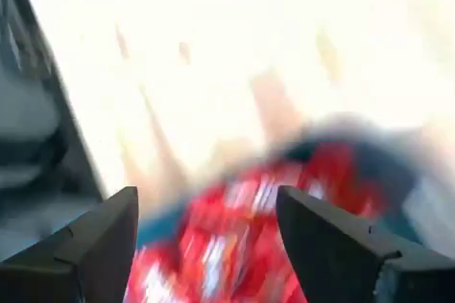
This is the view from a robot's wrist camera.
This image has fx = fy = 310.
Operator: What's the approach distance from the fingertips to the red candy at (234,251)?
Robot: 12 centimeters
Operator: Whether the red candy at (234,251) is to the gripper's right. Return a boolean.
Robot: true
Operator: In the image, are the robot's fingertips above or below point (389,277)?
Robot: above
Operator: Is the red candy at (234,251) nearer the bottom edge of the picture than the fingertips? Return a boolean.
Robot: true
